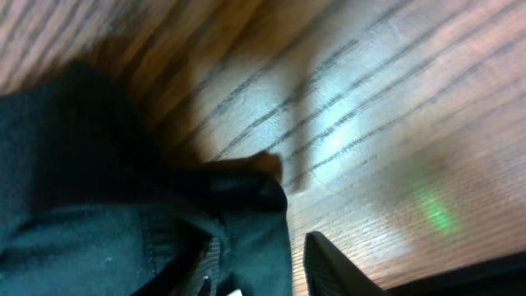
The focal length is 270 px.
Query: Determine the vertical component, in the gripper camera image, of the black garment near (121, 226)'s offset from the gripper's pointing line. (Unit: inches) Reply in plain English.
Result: Nudge it 0.2 in up.
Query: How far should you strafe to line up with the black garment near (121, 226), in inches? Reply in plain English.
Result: That's 2.0 in to the left.
